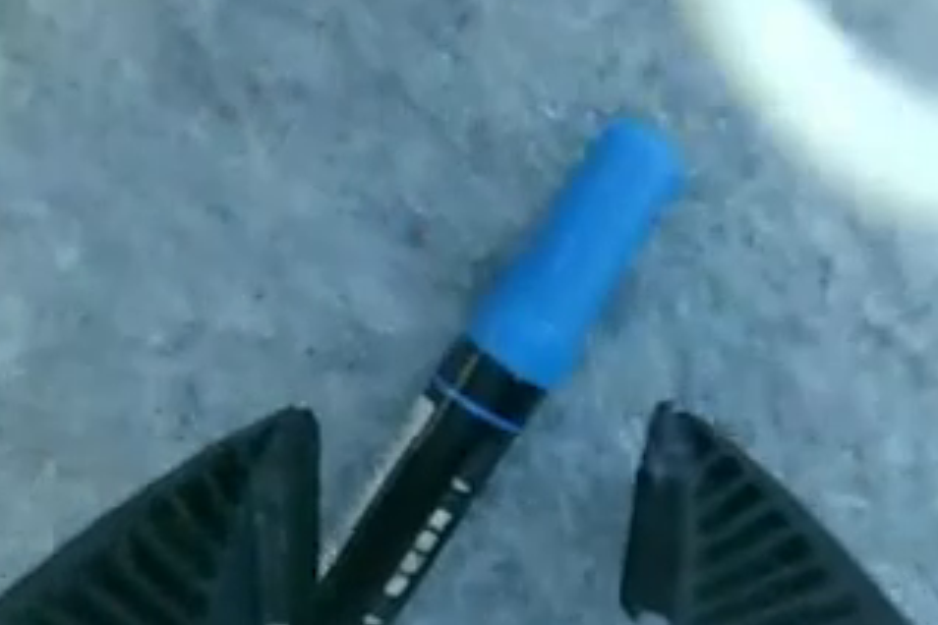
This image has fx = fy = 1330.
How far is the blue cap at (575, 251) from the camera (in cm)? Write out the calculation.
Real size ~ 2.7 cm
Opposite edges: (504, 370), (650, 128)
Size in the image = sqrt((650 - 504)**2 + (370 - 128)**2) = 283 px
Distance = focal length * real size / size in the image = 1330 * 2.7 / 283 = 12.7 cm
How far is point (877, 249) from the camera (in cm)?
12.5
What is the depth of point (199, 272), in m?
0.14
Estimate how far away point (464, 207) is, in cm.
13.3
